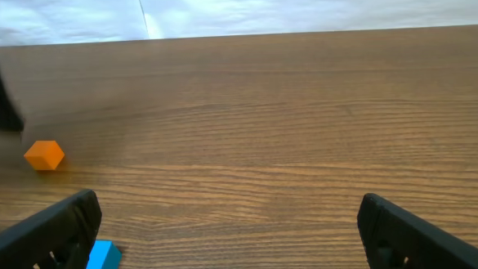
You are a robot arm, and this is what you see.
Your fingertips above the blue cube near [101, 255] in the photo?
yes
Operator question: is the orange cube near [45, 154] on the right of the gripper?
no
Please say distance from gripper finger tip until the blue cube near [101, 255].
about 175 mm
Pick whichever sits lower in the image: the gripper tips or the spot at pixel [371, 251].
the spot at pixel [371, 251]
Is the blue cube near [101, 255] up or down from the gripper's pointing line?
down
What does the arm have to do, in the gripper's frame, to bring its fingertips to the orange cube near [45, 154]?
left 225 mm, down 111 mm, forward 188 mm
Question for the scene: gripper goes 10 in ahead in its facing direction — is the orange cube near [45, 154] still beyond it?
no
